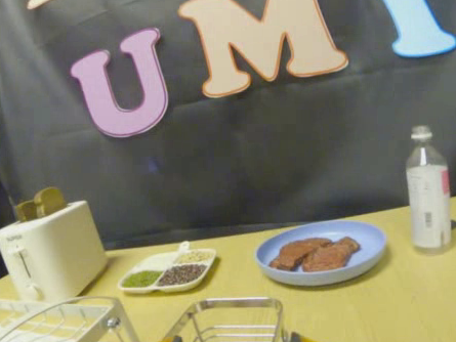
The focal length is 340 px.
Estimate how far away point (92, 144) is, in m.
0.860
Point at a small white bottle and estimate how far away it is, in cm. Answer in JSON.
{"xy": [428, 168], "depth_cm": 41.7}
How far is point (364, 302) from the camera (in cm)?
36.7
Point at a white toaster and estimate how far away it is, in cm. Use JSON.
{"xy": [50, 247], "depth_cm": 49.6}
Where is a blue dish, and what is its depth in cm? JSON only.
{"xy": [333, 229], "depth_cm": 56.4}
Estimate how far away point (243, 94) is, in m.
0.744
